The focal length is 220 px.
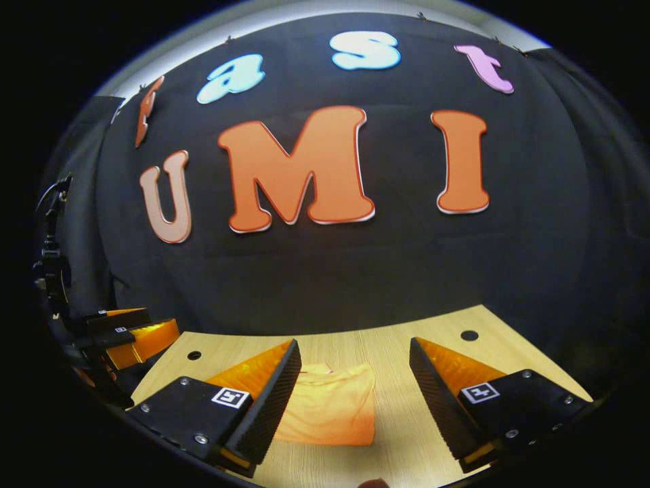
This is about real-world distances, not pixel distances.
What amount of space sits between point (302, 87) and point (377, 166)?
307mm

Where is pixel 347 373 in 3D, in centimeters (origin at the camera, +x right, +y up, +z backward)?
(4.7, -36.4, -45.1)

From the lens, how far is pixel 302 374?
1.492ft

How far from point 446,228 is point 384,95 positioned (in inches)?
16.49

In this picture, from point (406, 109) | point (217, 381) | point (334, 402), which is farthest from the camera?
point (406, 109)

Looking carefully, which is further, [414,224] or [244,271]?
[244,271]

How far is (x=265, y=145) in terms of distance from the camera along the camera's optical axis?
1.488 ft

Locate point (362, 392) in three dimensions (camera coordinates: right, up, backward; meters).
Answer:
(0.072, -0.370, -0.367)

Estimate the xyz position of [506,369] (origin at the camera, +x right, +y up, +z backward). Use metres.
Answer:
(0.402, -0.327, -0.279)

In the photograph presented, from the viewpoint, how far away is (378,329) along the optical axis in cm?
62.1

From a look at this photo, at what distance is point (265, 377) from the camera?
0.319 feet

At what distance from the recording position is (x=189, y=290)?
0.618m

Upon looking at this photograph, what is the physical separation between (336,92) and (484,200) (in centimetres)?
49.9

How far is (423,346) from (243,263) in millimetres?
532

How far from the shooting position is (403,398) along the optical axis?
31.7 centimetres

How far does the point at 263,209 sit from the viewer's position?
0.508 m

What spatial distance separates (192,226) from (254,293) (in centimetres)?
28.7

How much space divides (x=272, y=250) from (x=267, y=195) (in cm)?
15.7

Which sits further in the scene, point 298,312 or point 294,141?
point 298,312

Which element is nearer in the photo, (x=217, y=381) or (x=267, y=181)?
(x=217, y=381)

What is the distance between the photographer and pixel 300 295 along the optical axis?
1.937 ft

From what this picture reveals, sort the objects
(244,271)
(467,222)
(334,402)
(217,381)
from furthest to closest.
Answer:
(244,271), (467,222), (334,402), (217,381)

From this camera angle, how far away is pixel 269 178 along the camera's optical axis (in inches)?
18.95
